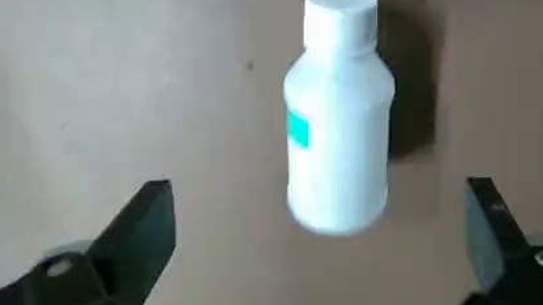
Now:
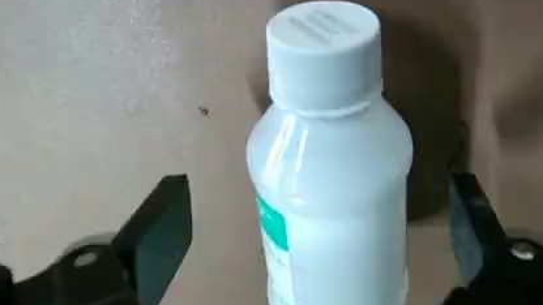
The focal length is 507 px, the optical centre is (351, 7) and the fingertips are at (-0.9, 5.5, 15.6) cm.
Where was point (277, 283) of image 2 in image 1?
[296, 177]
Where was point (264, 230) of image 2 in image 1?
[291, 139]
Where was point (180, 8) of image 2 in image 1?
out of view
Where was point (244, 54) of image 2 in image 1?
[284, 24]
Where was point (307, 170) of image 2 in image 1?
[323, 92]
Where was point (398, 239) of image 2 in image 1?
[381, 156]
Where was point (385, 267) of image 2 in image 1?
[370, 169]
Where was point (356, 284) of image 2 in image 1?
[350, 177]
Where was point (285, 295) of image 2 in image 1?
[301, 185]
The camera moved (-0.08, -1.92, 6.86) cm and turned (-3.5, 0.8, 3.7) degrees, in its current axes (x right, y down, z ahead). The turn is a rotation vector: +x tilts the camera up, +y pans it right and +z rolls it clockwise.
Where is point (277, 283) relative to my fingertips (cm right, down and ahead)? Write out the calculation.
In image 1: (296, 177)
Lens distortion: small
Corrected for the turn = (296, 177) rotated by (3.5, -0.8, -3.7) degrees = (300, 147)
Disparity in y = 147 − 283 = -136 px
Pixels from centre = 147 − 7 = 140 px
Depth = (focal length × move down − pixels from centre × move ahead) / disparity = (507 × (-1.92) − 140 × 6.86) / (-136) = (-973.44 − 960.4) / (-136) = -1933.84 / (-136) = 14.2 cm
Right of the camera = (x − centre x) × depth / focal length = (277 − 351) × 14.2 / 507 = -2.1 cm
Down from the camera = (y − centre y) × depth / focal length = (283 − 7) × 14.2 / 507 = 7.7 cm
Offset = (right, down, depth) − fingertips = (-2.1, 7.7, 14.2) − (-0.9, 5.5, 15.6) = (-1.2, 2.2, -1.4) cm
Would the fingertips close on that exact spot? no
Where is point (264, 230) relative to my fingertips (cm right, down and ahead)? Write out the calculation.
In image 1: (291, 139)
Lens distortion: small
Corrected for the turn = (291, 139) rotated by (3.5, -0.8, -3.7) degrees = (292, 110)
Disparity in y = 110 − 230 = -120 px
Pixels from centre = 110 − 7 = 103 px
Depth = (focal length × move down − pixels from centre × move ahead) / disparity = (507 × (-1.92) − 103 × 6.86) / (-120) = (-973.44 − 706.58) / (-120) = -1680.02 / (-120) = 14.0 cm
Right of the camera = (x − centre x) × depth / focal length = (264 − 351) × 14.0 / 507 = -2.4 cm
Down from the camera = (y − centre y) × depth / focal length = (230 − 7) × 14.0 / 507 = 6.2 cm
Offset = (right, down, depth) − fingertips = (-2.4, 6.2, 14.0) − (-0.9, 5.5, 15.6) = (-1.5, 0.7, -1.6) cm
Would the fingertips close on that exact spot? yes
